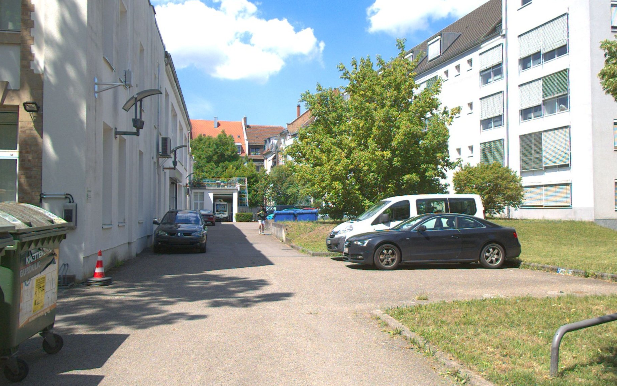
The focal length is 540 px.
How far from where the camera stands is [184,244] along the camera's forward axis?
18.1 metres

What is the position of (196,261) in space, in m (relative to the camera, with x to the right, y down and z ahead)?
(-3.27, 1.90, 15.87)

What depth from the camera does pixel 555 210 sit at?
3162 cm

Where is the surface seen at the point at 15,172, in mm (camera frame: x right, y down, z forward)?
(-6001, -401, 11134)

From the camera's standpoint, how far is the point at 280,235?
90.3 feet

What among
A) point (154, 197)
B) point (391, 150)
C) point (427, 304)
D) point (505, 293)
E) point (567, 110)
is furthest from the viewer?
point (567, 110)

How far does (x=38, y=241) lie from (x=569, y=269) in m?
11.2

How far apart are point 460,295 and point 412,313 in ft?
7.60

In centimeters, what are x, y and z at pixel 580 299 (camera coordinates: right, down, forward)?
(387, 144, 771)

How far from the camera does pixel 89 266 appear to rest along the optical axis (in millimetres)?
10820

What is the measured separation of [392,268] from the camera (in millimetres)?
13184

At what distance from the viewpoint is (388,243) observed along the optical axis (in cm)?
1336

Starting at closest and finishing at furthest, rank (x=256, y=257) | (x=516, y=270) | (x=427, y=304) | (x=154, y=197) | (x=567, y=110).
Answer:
(x=427, y=304) → (x=516, y=270) → (x=256, y=257) → (x=154, y=197) → (x=567, y=110)

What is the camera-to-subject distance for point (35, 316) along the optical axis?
493cm

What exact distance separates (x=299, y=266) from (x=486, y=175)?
18957mm

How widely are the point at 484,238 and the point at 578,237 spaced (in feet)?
39.6

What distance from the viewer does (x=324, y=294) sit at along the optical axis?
9345 millimetres

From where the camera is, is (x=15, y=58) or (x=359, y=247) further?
(x=359, y=247)

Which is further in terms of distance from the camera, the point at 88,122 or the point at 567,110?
the point at 567,110

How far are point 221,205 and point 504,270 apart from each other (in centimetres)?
5707

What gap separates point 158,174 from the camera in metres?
23.0

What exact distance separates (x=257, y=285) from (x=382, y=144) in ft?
50.6

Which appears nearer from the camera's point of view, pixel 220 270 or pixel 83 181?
pixel 83 181
